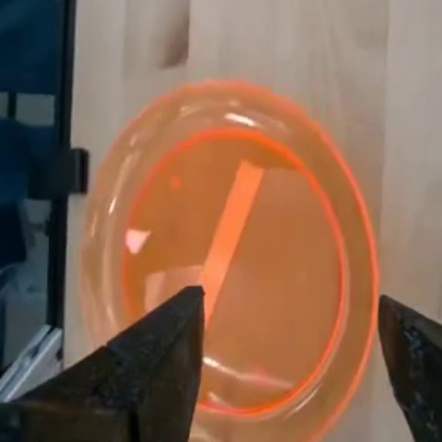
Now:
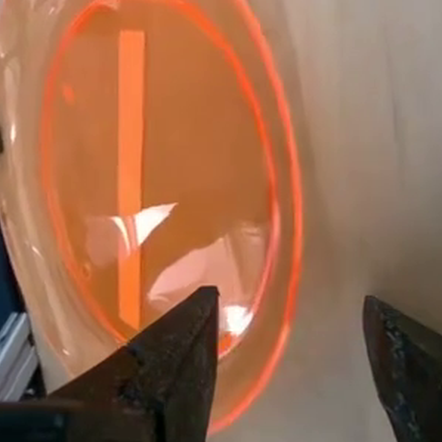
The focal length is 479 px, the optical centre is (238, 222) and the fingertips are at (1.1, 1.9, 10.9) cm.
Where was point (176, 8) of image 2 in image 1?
[298, 165]
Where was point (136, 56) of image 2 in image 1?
[251, 184]
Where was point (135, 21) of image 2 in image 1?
[260, 159]
